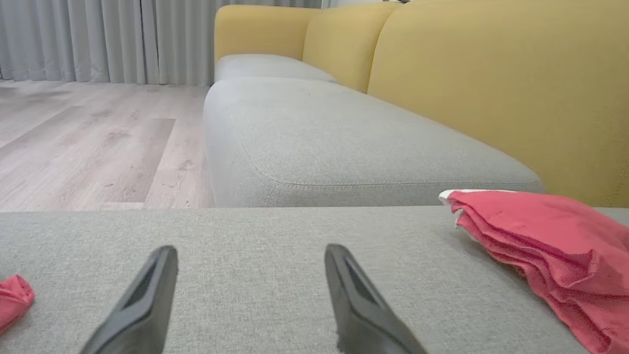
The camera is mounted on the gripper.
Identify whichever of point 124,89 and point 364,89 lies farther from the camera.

Point 124,89.

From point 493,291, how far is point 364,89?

1.51 m.

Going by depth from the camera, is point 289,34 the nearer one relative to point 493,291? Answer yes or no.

No.

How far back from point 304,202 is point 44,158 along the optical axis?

0.82 m.

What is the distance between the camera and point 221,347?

0.19 m.

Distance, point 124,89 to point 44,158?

1.69 m.

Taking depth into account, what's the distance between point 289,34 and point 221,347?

2.72 m.

